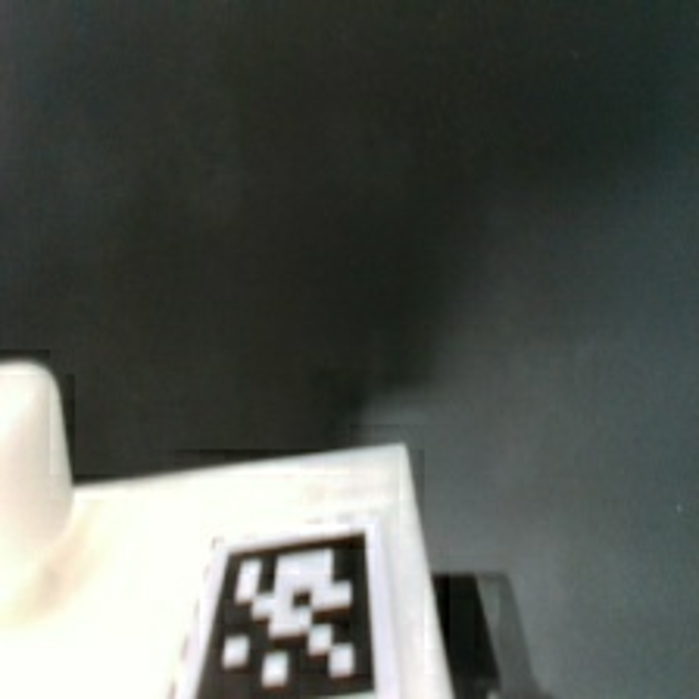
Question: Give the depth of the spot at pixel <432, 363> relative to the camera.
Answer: around 4.2 inches

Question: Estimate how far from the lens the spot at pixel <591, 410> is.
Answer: around 4.4 inches

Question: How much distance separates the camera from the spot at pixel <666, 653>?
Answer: around 4.8 inches

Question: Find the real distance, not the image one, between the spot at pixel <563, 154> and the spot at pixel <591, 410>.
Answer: around 1.3 inches

